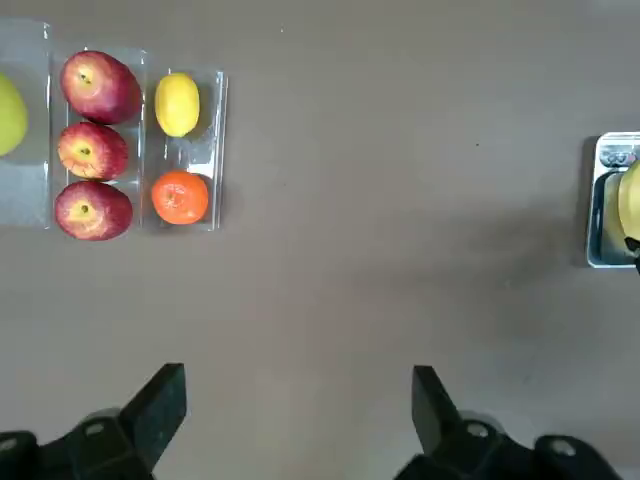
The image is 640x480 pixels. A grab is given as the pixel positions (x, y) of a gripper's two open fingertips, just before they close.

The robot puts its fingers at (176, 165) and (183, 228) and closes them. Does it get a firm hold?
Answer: Yes

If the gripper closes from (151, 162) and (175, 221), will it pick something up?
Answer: No

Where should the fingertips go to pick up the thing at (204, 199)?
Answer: [[178, 165], [186, 228]]

